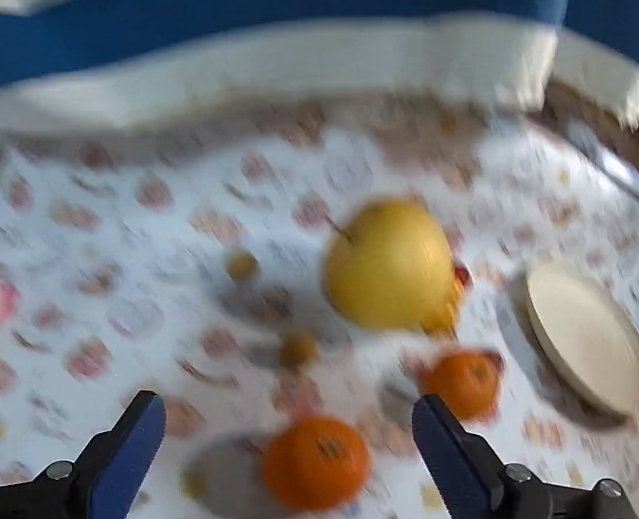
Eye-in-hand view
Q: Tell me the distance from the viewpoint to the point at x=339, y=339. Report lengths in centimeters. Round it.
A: about 24 cm
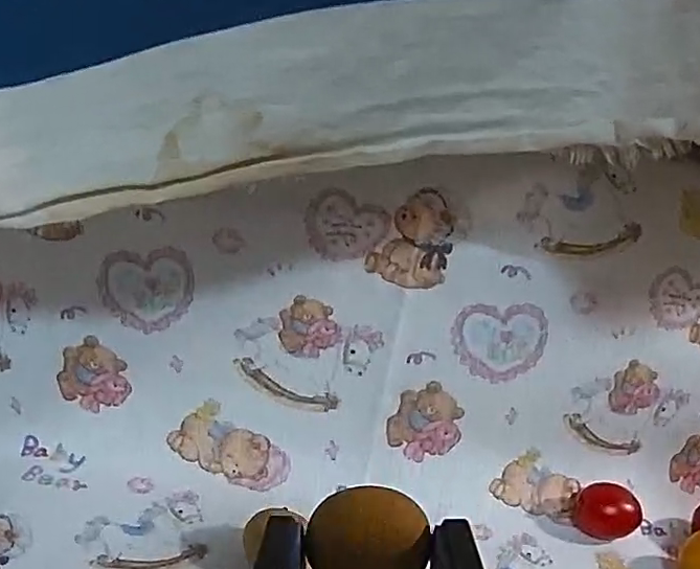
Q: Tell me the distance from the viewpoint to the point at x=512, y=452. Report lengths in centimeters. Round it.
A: about 25 cm
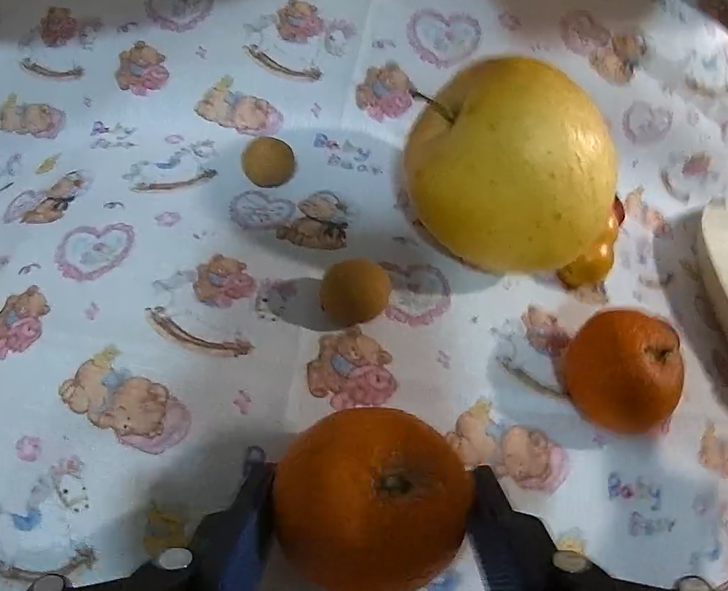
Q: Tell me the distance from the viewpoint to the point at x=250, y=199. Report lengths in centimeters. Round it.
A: about 19 cm
